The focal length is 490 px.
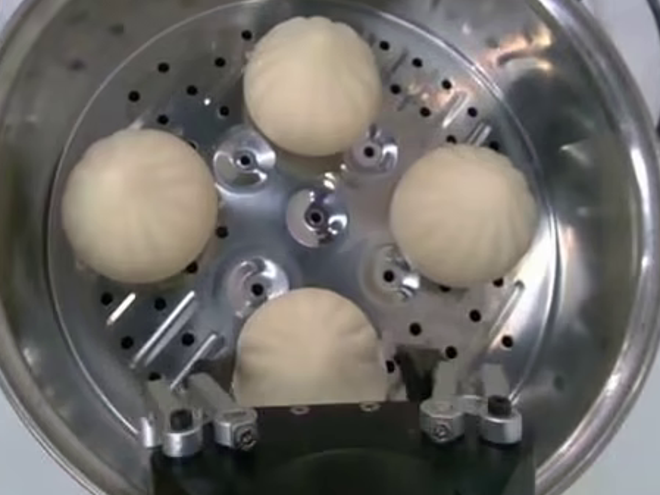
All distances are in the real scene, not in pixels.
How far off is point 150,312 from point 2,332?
80mm

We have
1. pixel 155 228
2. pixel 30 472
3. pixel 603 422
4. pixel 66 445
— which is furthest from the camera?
pixel 30 472

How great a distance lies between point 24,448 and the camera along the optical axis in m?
0.34

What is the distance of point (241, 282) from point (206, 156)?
7.3 centimetres

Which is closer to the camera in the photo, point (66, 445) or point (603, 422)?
point (66, 445)

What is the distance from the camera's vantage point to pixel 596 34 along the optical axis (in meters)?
0.24

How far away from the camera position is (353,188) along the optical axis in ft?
0.91

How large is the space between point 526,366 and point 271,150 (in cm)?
18.3

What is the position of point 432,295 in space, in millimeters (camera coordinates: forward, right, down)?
(272, 56, 27)

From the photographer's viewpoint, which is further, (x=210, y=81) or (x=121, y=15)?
(x=210, y=81)

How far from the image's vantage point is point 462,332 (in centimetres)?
26.9

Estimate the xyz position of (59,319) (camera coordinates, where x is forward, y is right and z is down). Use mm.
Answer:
(222, -130, 35)

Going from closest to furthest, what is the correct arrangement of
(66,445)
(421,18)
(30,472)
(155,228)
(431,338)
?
1. (66,445)
2. (155,228)
3. (431,338)
4. (421,18)
5. (30,472)

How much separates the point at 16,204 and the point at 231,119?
12.0cm

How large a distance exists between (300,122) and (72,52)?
0.380 ft

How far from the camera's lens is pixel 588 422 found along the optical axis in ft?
0.65

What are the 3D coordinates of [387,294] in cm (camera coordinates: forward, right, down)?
(26.8, 3.1, 2.6)

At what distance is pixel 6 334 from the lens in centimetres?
17.0

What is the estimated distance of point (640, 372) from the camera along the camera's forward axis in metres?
0.20

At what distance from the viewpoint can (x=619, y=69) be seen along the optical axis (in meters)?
0.23

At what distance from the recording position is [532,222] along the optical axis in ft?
0.81
